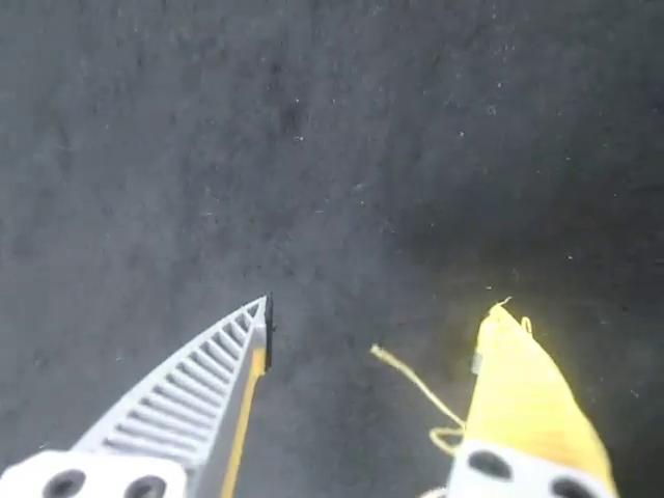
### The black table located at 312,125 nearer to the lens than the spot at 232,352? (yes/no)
No.

